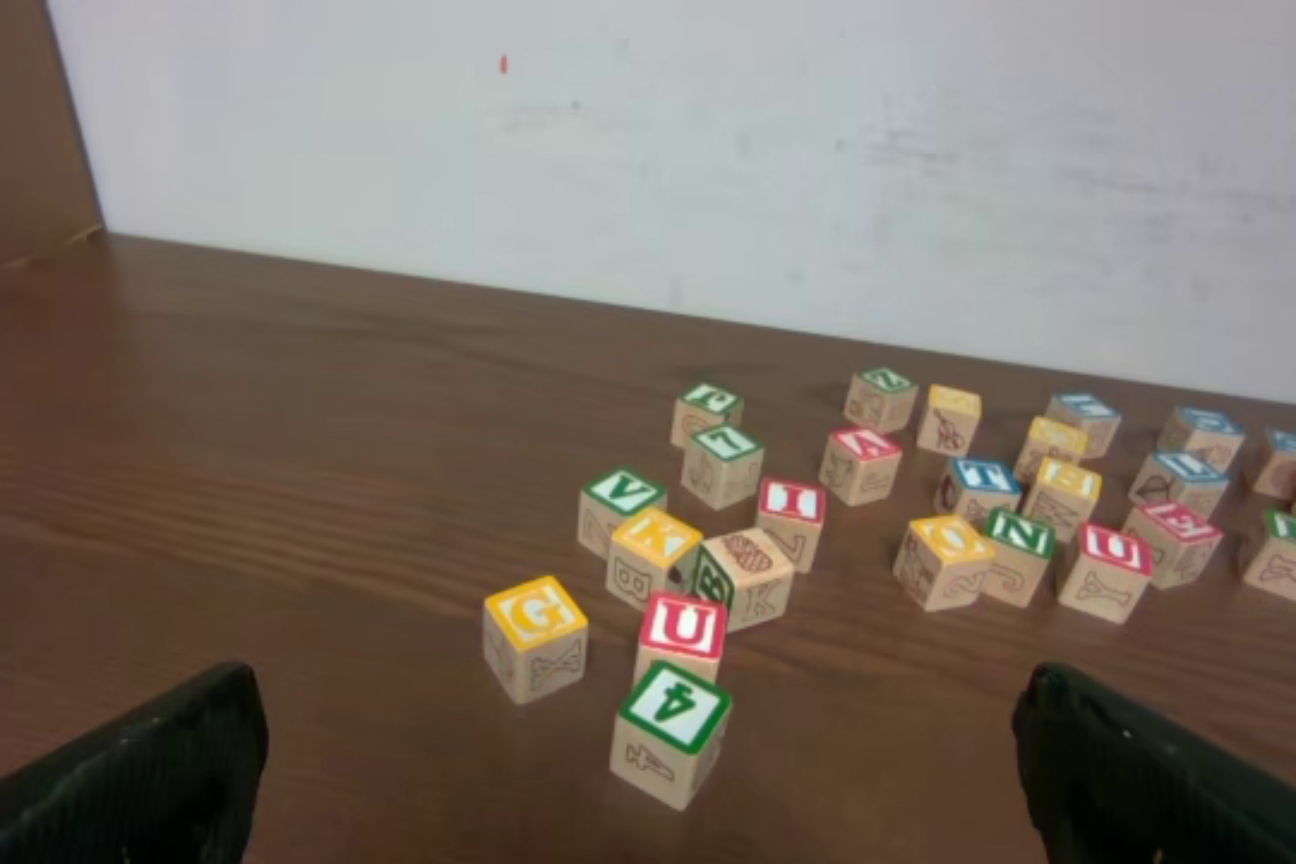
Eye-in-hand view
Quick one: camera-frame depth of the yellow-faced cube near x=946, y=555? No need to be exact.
The yellow-faced cube near x=946, y=555 sits about 34 cm away.

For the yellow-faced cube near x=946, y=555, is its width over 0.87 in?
yes

